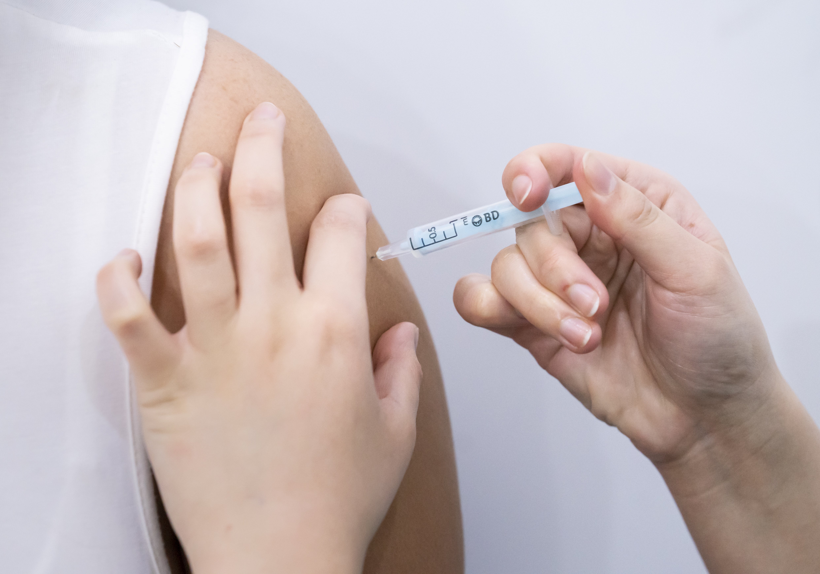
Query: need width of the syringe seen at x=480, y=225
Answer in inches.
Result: 0.4 inches
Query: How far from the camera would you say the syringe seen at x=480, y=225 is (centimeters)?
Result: 23.2 centimeters
